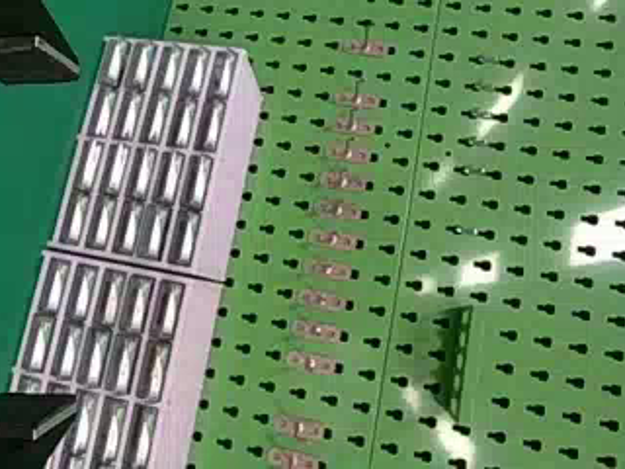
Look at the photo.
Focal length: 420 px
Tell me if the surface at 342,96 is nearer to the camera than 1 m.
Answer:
yes
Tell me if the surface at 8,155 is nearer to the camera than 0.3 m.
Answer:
no
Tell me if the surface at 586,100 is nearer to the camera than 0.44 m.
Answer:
no
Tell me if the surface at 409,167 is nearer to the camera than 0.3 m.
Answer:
no
